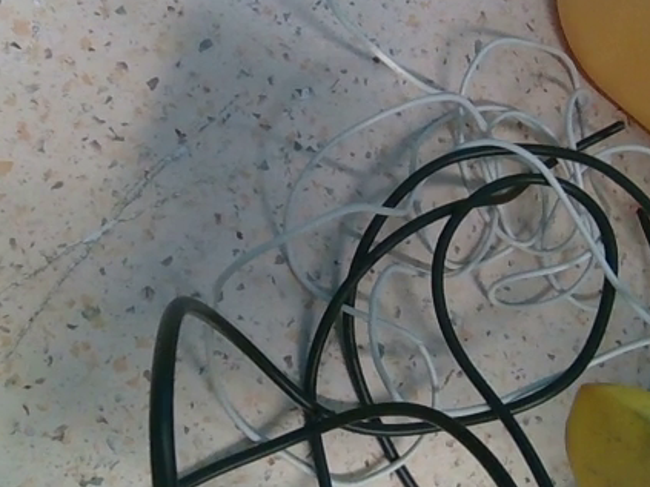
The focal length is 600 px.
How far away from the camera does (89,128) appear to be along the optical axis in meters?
0.140

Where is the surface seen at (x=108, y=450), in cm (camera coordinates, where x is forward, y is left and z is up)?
(13.7, 5.0, -4.8)

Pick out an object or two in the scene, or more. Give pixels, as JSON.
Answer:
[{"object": "pale whitish cable", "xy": [380, 111]}, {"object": "black cable", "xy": [451, 334]}]

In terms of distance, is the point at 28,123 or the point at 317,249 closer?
the point at 28,123

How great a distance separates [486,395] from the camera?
0.159 metres

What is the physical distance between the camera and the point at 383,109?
180 mm

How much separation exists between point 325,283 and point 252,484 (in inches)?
2.12

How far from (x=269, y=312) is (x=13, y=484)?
0.070 meters

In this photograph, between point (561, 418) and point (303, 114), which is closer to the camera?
point (303, 114)

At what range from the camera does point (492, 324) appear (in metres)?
0.191

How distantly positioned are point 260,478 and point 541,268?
0.367ft

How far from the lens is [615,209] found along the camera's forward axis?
0.727ft

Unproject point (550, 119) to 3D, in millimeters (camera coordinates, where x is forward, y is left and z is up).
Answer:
(212, -77, 43)

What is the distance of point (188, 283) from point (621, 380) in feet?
0.499

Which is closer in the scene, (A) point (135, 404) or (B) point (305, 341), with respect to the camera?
(A) point (135, 404)

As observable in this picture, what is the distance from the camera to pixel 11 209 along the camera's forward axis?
0.428 ft

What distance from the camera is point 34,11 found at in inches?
5.34

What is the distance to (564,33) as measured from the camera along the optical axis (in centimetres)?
21.2
